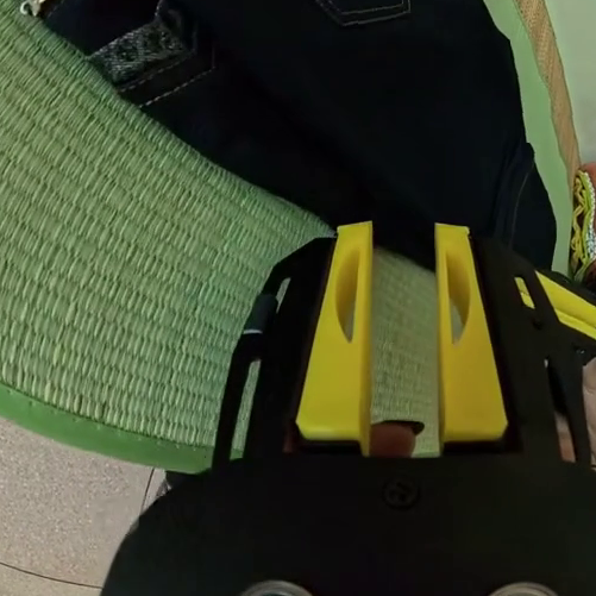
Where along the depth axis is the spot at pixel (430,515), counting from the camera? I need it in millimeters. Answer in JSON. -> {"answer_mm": 47}
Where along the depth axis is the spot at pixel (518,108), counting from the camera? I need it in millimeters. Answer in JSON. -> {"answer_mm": 386}
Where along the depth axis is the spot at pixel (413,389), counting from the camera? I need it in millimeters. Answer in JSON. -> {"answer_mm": 340}
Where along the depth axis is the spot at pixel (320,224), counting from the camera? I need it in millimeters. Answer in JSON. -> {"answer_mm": 248}
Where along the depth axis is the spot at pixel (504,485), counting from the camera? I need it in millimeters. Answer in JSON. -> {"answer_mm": 46}
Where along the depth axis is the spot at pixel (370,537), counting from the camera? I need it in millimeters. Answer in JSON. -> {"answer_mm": 48}
